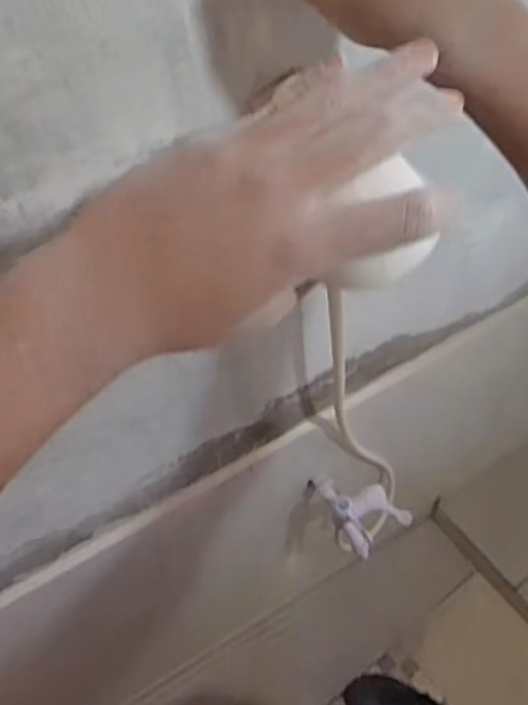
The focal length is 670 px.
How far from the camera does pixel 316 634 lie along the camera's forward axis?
1.716 meters

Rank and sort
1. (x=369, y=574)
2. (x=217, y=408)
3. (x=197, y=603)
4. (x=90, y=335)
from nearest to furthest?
(x=90, y=335)
(x=217, y=408)
(x=197, y=603)
(x=369, y=574)

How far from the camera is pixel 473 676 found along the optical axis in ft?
6.178

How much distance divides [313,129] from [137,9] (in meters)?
0.162

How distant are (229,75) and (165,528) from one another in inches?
49.26

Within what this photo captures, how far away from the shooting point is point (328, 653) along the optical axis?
173.1cm

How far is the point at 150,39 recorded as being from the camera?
370 mm

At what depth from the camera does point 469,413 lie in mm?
1898

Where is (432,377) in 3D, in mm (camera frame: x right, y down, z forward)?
(472, 68, 1885)

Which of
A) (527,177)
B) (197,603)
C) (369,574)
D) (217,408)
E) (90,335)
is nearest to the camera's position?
(90,335)

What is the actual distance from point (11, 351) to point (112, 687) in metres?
1.484

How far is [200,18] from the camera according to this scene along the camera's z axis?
377 mm

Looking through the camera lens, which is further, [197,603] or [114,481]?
[197,603]

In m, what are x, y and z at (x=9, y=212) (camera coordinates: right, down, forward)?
(-0.158, -0.087, 0.410)

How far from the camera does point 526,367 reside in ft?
6.130

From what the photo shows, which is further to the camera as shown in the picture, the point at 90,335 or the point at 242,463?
the point at 242,463

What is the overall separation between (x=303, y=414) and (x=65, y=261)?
2.268 feet

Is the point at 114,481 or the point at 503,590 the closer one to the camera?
the point at 114,481

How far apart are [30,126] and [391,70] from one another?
213 mm

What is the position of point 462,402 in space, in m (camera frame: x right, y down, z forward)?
(0.558, 0.140, 1.894)

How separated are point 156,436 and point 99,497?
0.112 meters

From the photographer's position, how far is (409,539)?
1.860 m

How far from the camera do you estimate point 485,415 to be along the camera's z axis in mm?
1892
